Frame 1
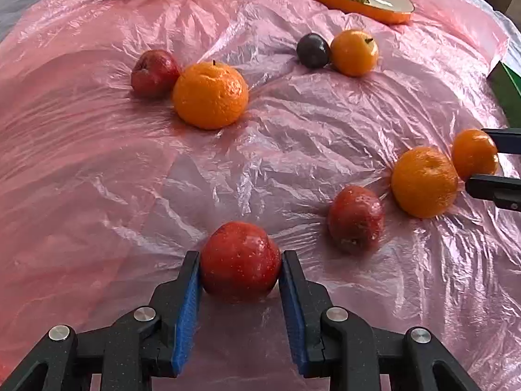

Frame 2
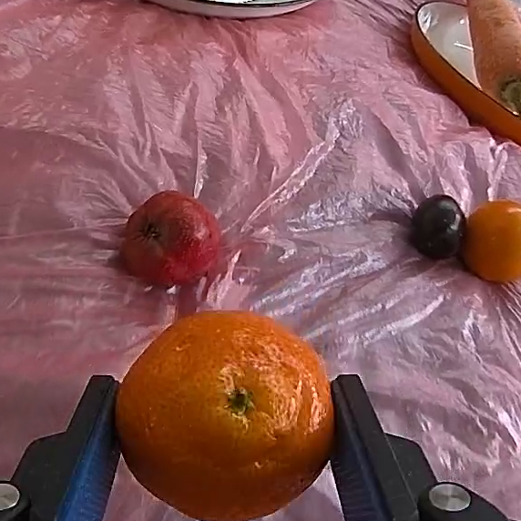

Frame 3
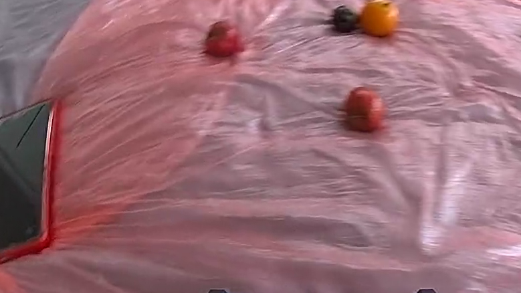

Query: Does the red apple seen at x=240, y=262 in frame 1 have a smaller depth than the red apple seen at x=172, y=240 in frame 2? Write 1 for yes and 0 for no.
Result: 1
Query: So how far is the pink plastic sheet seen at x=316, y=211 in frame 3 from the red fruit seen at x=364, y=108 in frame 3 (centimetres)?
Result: 9.2 cm
